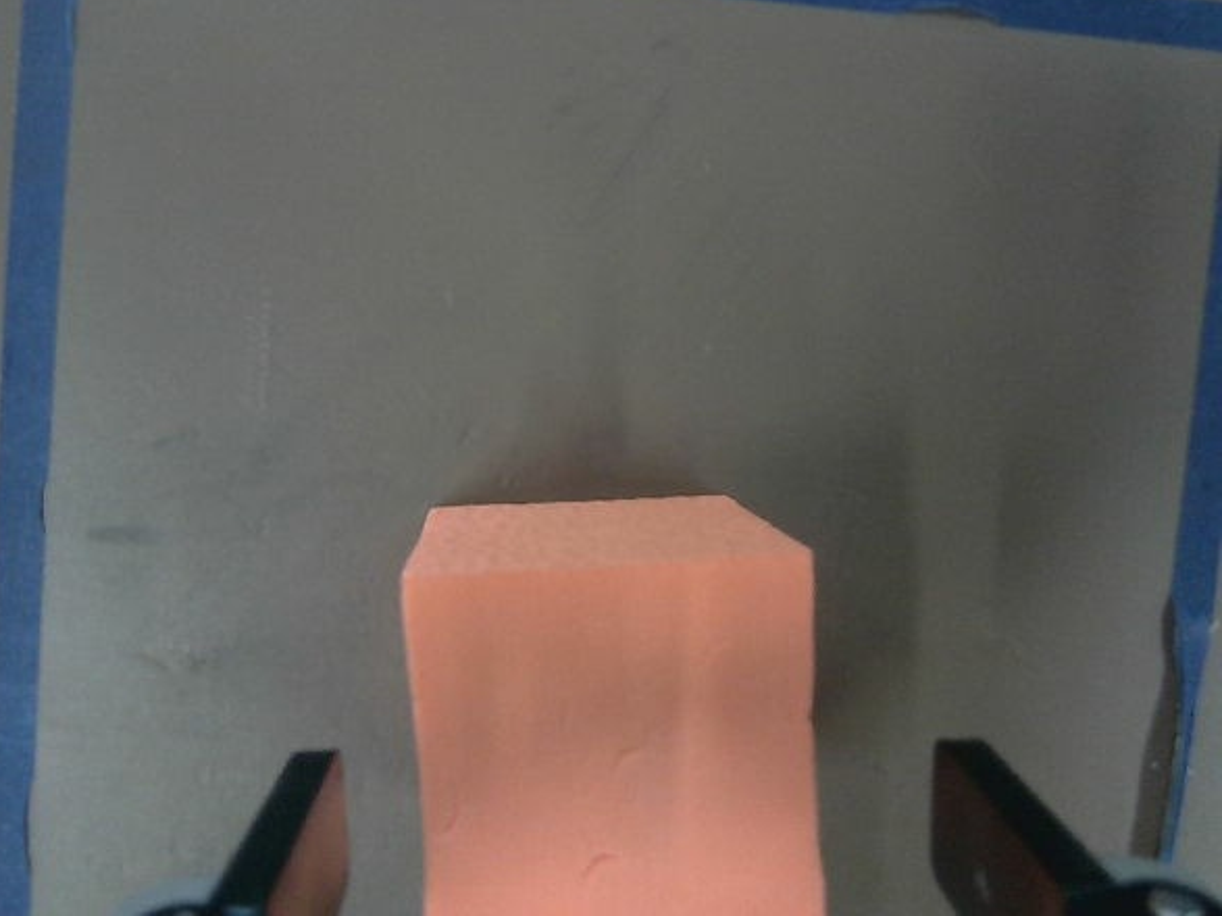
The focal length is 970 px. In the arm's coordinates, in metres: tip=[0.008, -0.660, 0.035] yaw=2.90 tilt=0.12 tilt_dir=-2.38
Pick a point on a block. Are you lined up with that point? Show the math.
Block: pixel (608, 685)
Going straight down, the gripper lands at: (632, 767)
Gap right in the picture ≈ -0.006 m
Gap up in the picture ≈ 0.021 m
Picture right, in the arm's axes = (cos(yaw), sin(yaw)) = (cos(2.90), sin(2.90)) = (-0.971, 0.239)
Picture up, in the arm's axes = (-sin(yaw), cos(yaw)) = (-0.239, -0.971)
Move = gap right · picture right + gap up · picture up = -0.006 · (-0.971, 0.239) + 0.021 · (-0.239, -0.971) = (0.001, -0.022) m
Goal = tip + move = (0.008, -0.660) + (0.001, -0.022) = (0.009, -0.682) m
Length of the move = √(0.001² + (-0.022)²) = 0.022 m
Lined up (within 0.02 m)? 0.022 ≥ 0.02, so no
